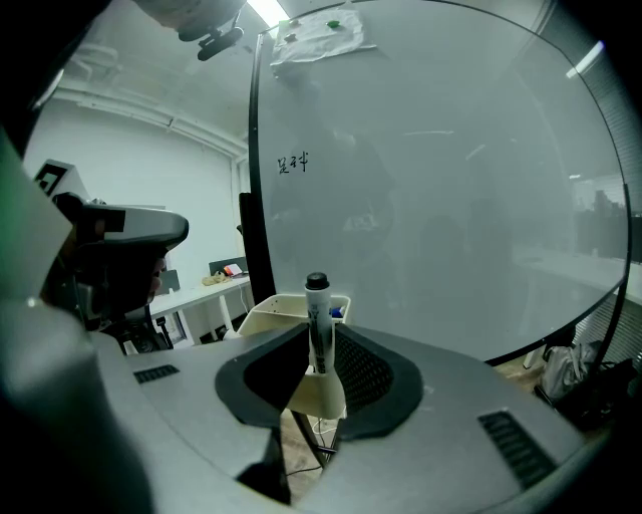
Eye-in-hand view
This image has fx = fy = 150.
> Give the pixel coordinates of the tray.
<264, 319>
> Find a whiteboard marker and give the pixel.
<317, 300>
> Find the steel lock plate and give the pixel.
No steel lock plate in this image
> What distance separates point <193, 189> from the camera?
165.4 centimeters
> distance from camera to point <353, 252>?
18.3 centimeters
